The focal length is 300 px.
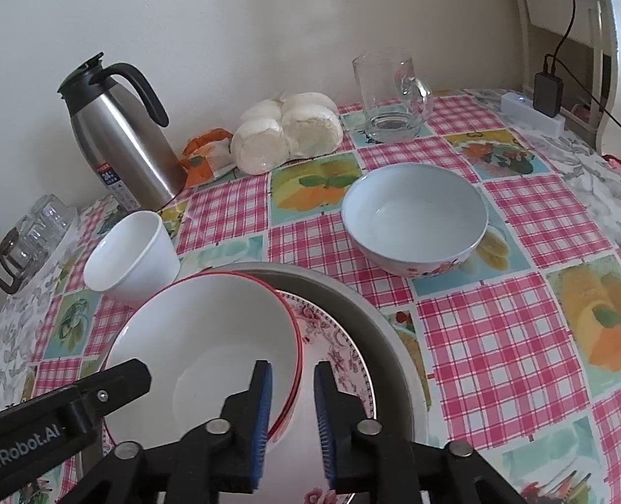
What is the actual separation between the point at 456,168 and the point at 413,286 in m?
0.170

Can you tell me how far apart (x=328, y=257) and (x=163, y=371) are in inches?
6.68

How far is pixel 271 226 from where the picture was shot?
322 mm

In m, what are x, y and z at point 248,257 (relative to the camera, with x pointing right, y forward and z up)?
(-0.063, 0.301, -0.005)

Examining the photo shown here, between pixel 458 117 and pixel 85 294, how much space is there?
2.032 feet

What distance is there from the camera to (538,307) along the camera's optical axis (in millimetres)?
186

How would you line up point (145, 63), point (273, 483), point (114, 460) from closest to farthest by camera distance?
point (114, 460) → point (273, 483) → point (145, 63)

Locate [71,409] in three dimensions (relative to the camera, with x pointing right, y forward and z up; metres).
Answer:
(-0.065, 0.054, -0.041)

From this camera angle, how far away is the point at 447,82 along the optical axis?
49.7 centimetres

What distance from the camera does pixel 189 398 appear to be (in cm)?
16.1

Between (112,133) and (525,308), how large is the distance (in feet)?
1.686

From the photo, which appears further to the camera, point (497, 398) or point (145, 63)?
point (145, 63)

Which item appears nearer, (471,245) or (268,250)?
(471,245)

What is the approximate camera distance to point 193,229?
35.9 centimetres

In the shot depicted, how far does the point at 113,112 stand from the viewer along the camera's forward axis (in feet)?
1.065

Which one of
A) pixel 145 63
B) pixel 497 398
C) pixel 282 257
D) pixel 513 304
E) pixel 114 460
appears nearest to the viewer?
pixel 114 460

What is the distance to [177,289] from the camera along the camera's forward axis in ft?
0.534

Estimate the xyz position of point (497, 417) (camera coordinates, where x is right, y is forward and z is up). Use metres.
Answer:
(0.126, 0.146, -0.102)

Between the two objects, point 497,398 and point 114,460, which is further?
point 497,398

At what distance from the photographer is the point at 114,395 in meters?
0.098

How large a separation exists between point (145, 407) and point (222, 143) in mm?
410

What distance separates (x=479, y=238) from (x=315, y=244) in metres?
0.153

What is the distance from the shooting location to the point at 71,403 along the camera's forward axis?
2.18 inches
